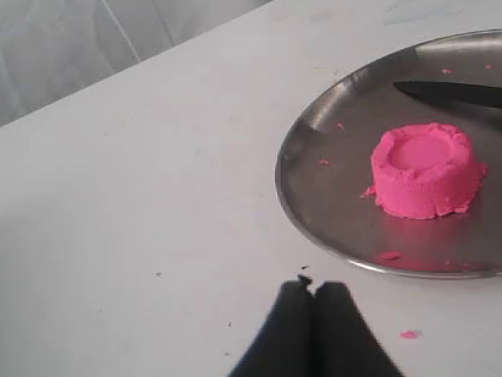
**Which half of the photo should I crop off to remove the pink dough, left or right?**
Right

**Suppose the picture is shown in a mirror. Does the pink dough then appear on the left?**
Yes

